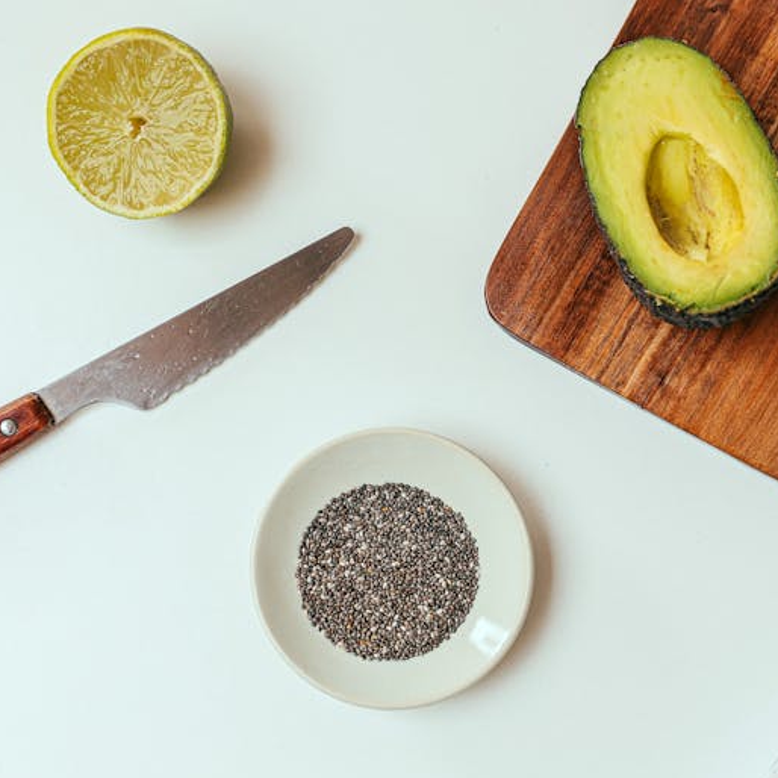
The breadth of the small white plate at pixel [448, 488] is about 90mm.
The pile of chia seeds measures 58mm across.
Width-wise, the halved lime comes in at 58mm.
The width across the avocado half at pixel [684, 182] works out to 56mm.
